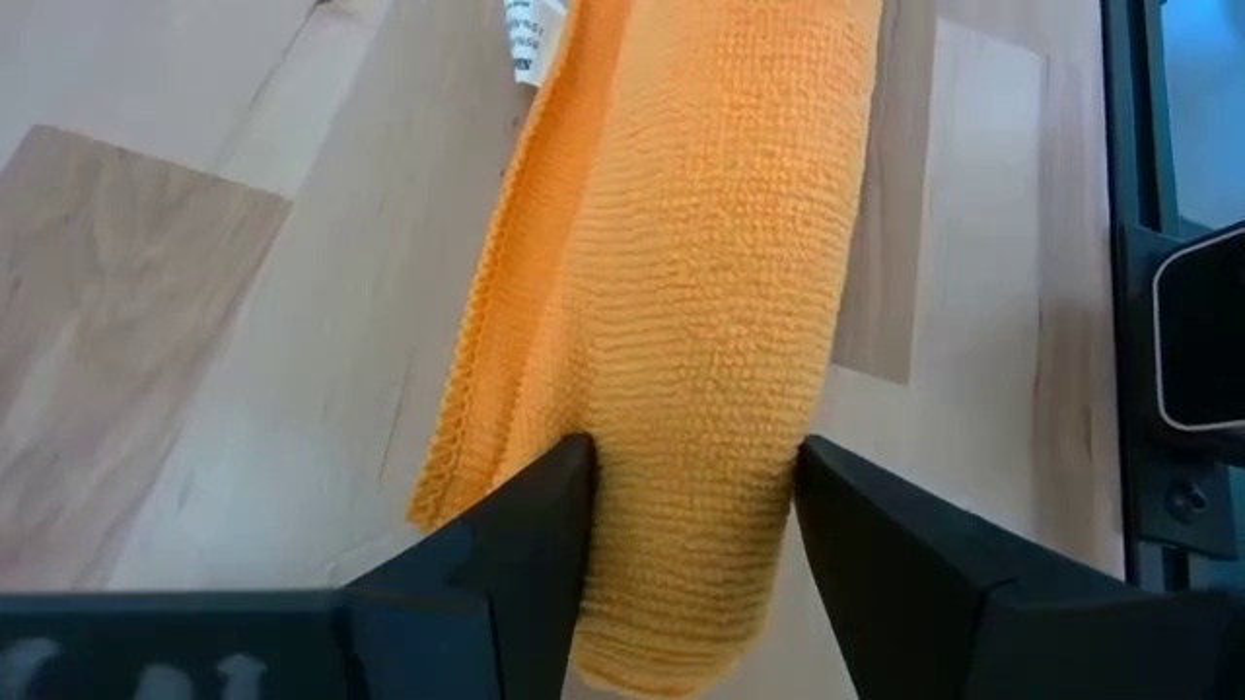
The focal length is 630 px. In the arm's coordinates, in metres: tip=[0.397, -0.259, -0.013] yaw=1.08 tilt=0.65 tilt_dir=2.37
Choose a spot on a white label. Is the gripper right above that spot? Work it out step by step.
White label: at (526, 39)
Going straight down, the gripper lands at: (686, 466)
Gap right in the image ≈ -0.031 m
Gap up in the image ≈ 0.079 m
Image right, in the arm's axes = (cos(yaw), sin(yaw)) = (cos(1.08), sin(1.08)) = (0.471, 0.882)
Image up, in the arm's axes = (-sin(yaw), cos(yaw)) = (-0.882, 0.471)
Move = gap right * image right + gap up * image up = -0.031 * (0.471, 0.882) + 0.079 * (-0.882, 0.471) = (-0.084, 0.010) m
New position = tip + move = (0.397, -0.259) + (-0.084, 0.010) = (0.313, -0.249) m
Distance to move = sqrt((-0.084)^2 + 0.010^2) = 0.085 m
Lined up (within 0.02 m)? 0.085 >= 0.02, so no
